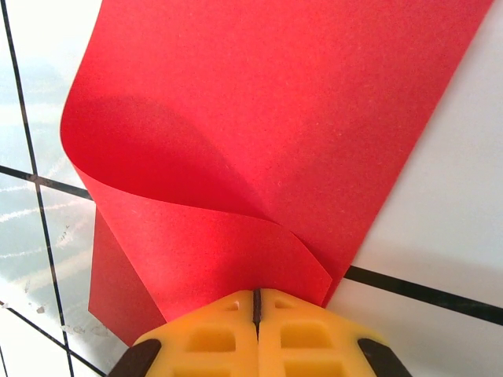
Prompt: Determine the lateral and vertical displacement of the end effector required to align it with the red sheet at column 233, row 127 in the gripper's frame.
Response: 0.007 m to the left, 0.051 m up

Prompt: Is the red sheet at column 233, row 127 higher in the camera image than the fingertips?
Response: yes

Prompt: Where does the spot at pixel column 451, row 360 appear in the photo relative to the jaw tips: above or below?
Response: below

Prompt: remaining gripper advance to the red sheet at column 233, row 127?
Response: 0.012 m

